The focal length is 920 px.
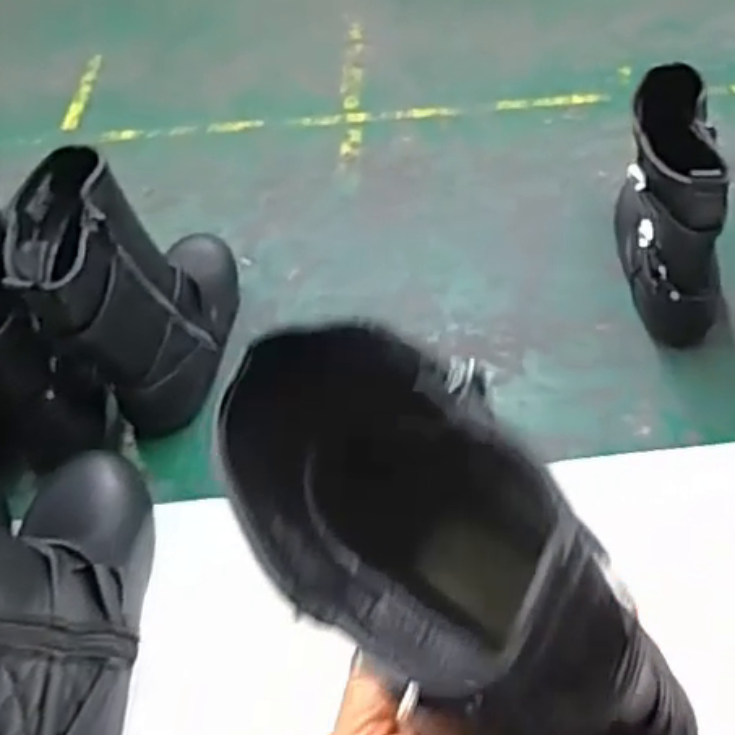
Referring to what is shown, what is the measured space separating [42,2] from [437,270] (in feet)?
2.018

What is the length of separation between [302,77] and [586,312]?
40.7cm

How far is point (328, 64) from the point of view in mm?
900

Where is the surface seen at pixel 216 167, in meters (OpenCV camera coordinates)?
(-0.130, -0.180, 0.830)

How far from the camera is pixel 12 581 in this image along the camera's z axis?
0.401 metres

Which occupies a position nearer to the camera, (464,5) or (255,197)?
(255,197)

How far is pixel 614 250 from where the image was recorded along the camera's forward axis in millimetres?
671

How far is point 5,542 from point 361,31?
0.689 meters

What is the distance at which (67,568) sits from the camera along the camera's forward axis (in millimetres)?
439

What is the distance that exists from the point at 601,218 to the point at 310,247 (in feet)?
0.755

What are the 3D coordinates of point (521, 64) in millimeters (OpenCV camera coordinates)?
(152, -301, 872)

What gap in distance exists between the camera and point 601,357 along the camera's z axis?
62.1 centimetres

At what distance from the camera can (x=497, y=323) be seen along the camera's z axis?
66.0 cm

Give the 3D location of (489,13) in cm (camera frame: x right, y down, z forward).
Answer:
(13.0, -38.0, 94.7)

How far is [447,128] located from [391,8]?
23.7 cm

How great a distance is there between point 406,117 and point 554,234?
218 millimetres

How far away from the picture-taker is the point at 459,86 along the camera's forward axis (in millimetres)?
861

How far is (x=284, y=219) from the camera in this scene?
0.762 m

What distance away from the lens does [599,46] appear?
864 millimetres

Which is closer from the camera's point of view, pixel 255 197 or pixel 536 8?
pixel 255 197
